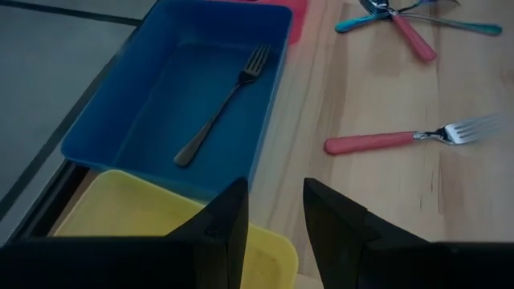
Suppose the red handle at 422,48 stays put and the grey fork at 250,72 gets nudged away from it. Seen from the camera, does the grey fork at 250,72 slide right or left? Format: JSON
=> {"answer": "left"}
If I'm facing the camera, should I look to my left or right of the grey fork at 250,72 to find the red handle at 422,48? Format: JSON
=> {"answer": "left"}
